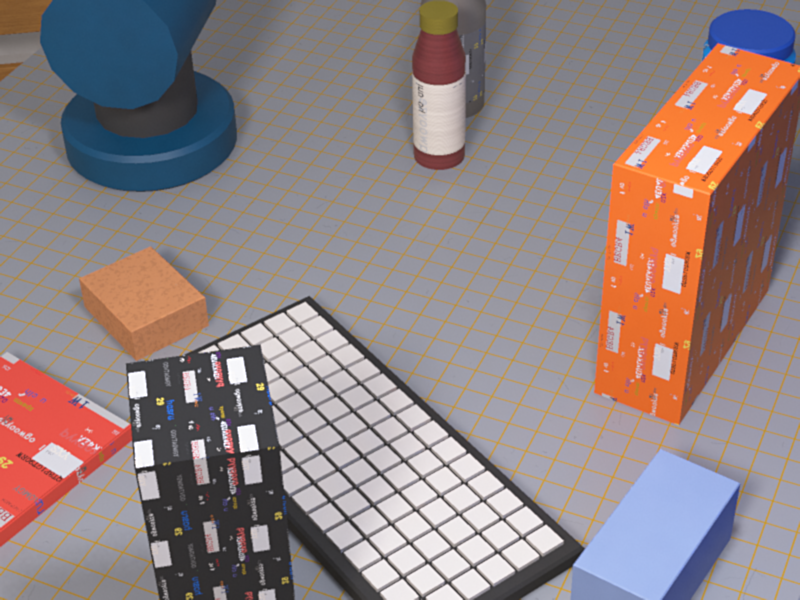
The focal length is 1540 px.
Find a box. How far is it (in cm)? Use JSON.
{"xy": [694, 230], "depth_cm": 92.3}
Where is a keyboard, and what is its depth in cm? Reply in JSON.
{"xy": [391, 475], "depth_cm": 97.3}
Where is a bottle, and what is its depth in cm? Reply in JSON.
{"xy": [439, 88], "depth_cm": 120.5}
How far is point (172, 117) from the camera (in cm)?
123.7
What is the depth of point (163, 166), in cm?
122.4
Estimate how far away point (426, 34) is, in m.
1.188
